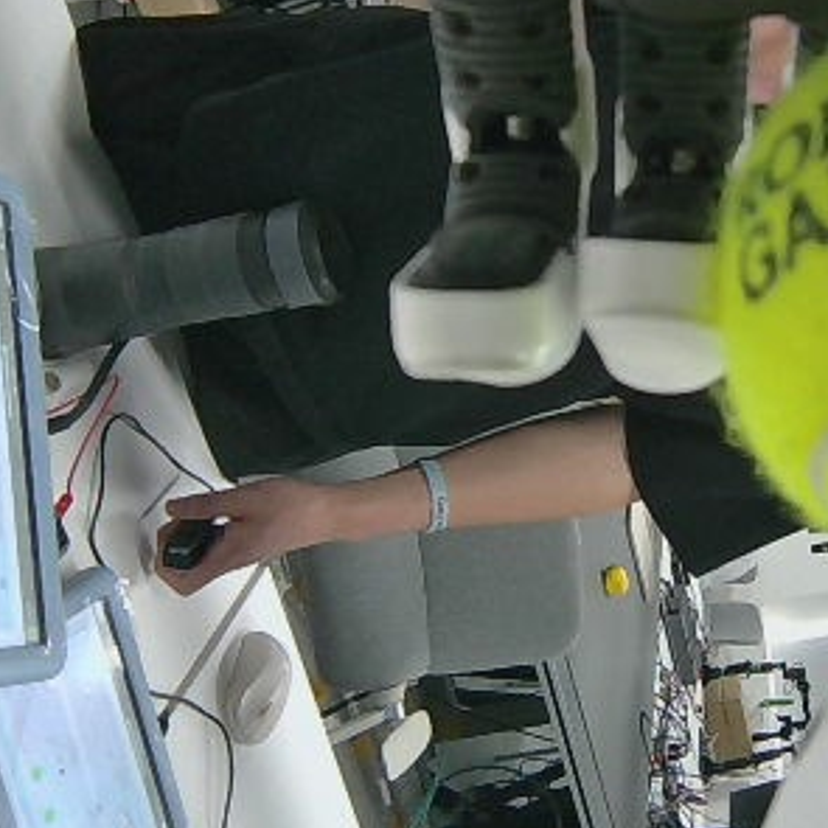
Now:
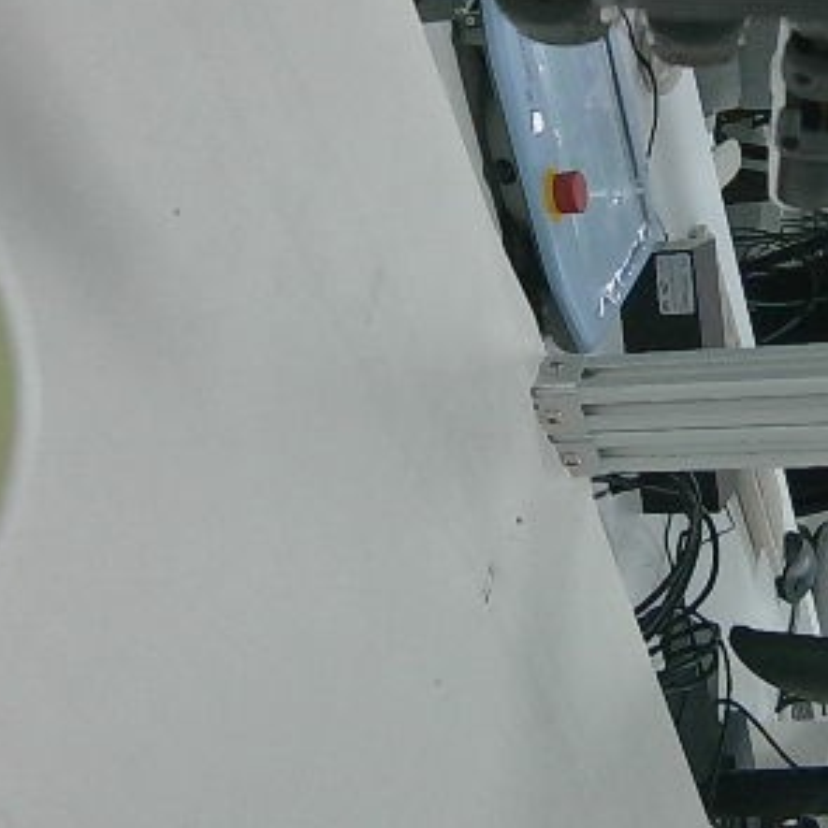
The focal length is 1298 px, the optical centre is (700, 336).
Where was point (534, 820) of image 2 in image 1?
out of view
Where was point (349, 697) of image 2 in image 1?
out of view
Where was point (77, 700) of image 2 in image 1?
out of view
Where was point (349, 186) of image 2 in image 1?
out of view
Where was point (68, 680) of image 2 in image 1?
out of view
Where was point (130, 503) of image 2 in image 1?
out of view
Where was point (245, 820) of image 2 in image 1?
out of view
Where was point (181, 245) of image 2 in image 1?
out of view
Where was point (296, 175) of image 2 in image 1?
out of view
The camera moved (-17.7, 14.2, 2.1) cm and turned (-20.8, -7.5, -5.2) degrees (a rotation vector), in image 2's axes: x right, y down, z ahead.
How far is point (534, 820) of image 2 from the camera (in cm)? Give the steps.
Same point in image 1: out of view, so can't triangulate
Depth: about 73.1 cm
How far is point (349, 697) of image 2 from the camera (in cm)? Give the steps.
Same point in image 1: out of view, so can't triangulate
Depth: about 54.1 cm
